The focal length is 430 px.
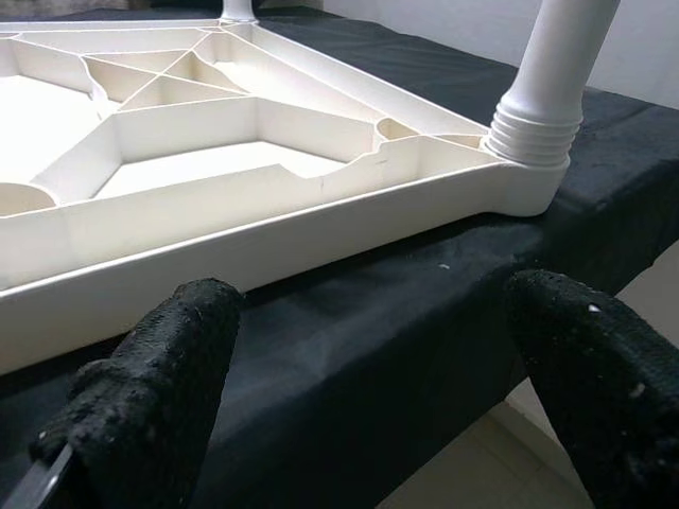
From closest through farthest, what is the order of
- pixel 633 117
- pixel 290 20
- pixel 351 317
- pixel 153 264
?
pixel 153 264
pixel 351 317
pixel 633 117
pixel 290 20

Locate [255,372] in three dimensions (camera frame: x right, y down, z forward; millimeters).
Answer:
(-33, 44, 157)

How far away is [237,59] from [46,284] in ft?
1.31

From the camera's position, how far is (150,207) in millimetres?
179

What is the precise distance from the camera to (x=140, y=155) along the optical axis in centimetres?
27.8

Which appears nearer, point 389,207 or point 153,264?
point 153,264

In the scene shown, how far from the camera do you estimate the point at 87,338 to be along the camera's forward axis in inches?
5.81

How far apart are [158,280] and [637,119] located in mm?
535

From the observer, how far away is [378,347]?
0.18 m

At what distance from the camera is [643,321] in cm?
7.2

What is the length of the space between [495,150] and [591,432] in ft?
0.72

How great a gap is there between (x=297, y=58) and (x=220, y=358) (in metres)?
0.43

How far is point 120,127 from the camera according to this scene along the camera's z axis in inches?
10.53

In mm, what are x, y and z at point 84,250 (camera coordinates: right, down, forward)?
(-105, 0, 171)

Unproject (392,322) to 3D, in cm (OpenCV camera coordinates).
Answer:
(2.0, 3.1, 18.6)

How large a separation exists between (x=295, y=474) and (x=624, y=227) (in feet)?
0.98

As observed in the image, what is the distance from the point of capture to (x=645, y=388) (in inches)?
2.37

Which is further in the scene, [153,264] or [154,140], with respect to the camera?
[154,140]

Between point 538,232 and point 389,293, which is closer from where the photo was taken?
point 389,293

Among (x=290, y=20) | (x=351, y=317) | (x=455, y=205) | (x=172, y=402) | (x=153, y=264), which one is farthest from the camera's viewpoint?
(x=290, y=20)

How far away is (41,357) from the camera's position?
146 millimetres

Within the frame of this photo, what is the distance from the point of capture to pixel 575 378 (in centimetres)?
7.5

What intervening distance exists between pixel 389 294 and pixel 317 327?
0.04m
